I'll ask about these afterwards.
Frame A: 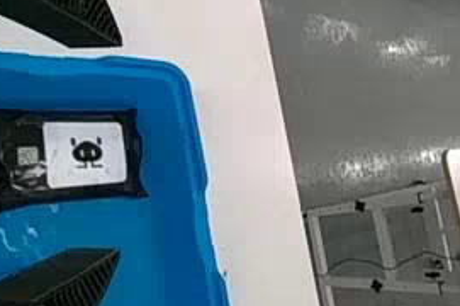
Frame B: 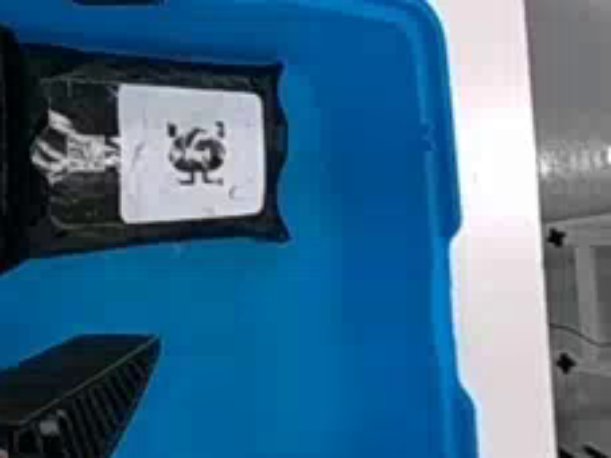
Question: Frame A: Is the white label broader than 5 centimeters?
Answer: Yep

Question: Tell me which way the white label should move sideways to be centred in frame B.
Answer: Right

